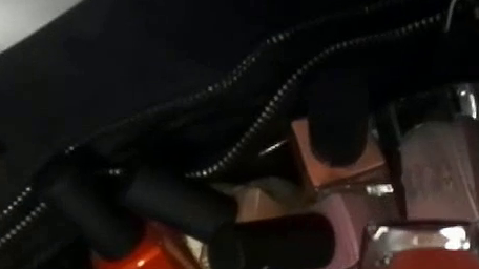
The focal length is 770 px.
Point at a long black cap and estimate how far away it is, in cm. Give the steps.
Position in the image: (169, 199)
Opposite edges: (128, 181), (229, 223)
Span in pixels = √((229 - 128)² + (223 - 181)²) = 109 px
Actual span ≈ 3.2 cm
Distance = focal length × actual span / span in pixels = 770 × 3.2 / 109 = 22.6 cm
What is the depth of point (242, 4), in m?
0.209
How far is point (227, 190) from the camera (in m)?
0.248
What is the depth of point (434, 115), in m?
0.220
